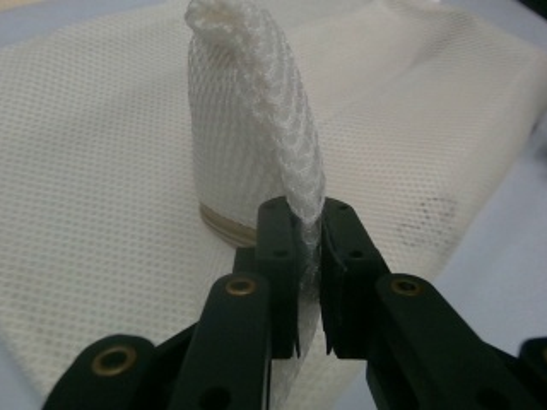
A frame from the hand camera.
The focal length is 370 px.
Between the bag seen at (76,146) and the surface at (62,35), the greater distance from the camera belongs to the surface at (62,35).
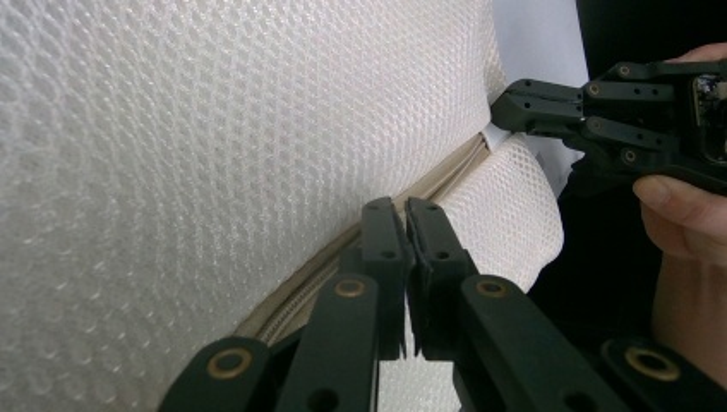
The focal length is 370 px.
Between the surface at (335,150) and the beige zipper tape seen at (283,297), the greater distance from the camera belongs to the surface at (335,150).
